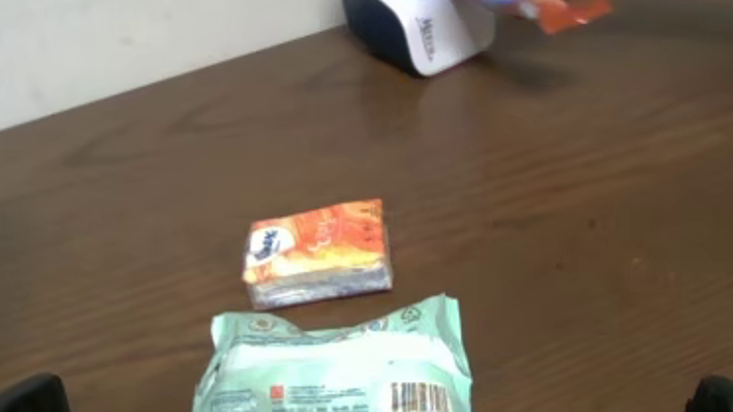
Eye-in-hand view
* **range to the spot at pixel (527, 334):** 29.6cm
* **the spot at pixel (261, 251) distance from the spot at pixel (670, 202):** 22.5cm
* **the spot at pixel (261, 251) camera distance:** 33.0cm
